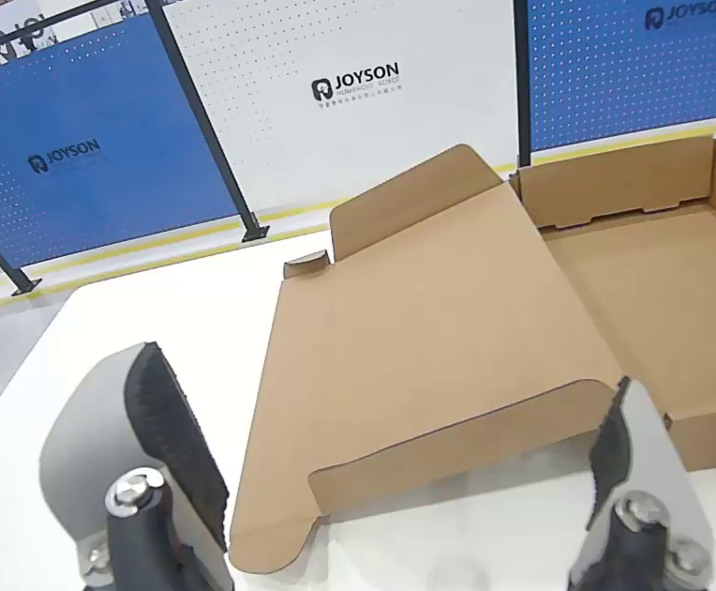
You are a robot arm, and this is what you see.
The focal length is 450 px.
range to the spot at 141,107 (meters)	2.31
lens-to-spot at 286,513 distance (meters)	0.29
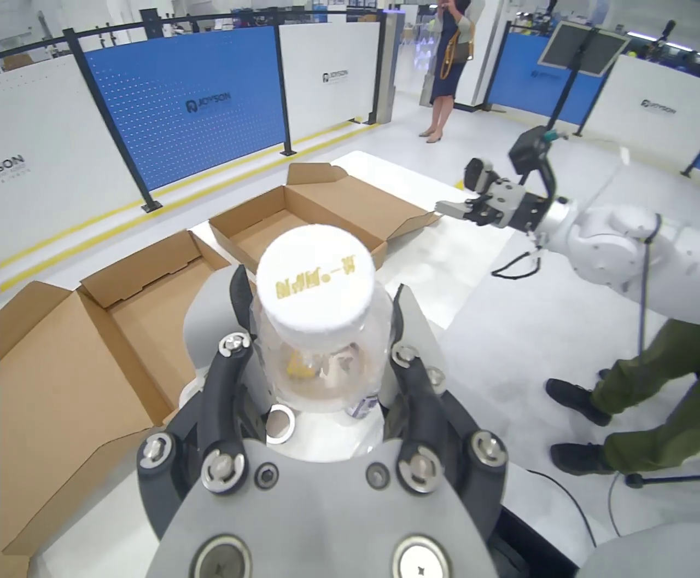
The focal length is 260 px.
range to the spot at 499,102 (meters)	3.88
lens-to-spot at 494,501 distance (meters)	0.06
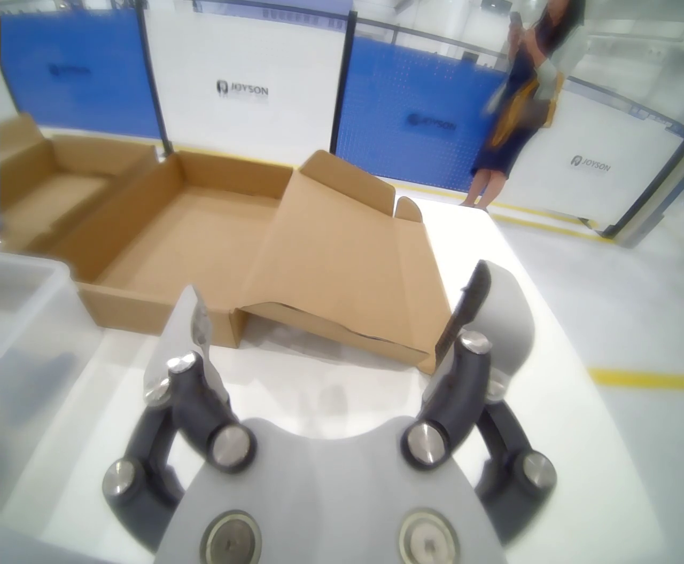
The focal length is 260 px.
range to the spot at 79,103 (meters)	2.07
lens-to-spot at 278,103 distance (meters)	2.00
